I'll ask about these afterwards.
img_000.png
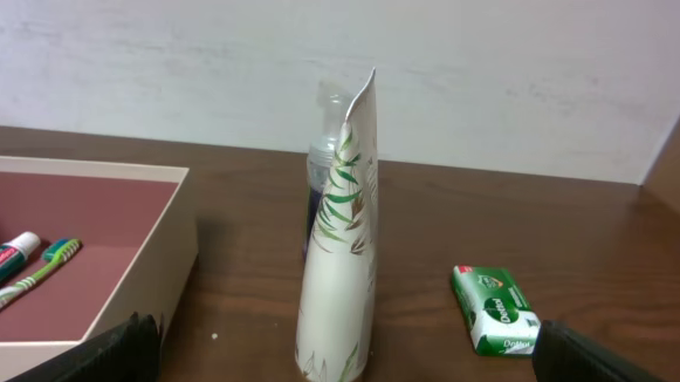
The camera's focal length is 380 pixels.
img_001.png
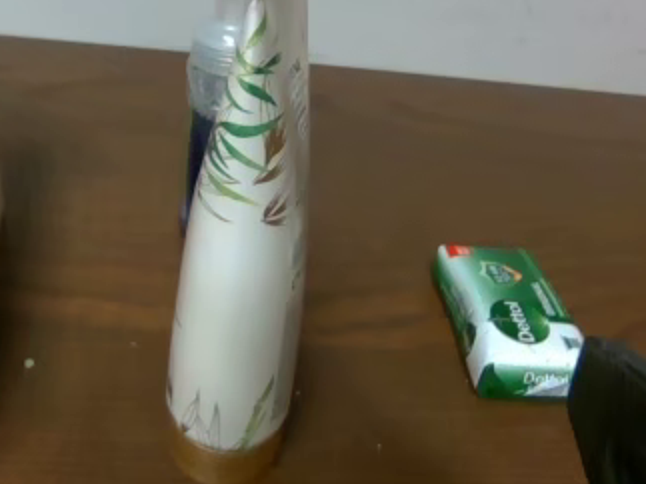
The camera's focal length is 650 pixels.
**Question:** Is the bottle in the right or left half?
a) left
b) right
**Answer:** a

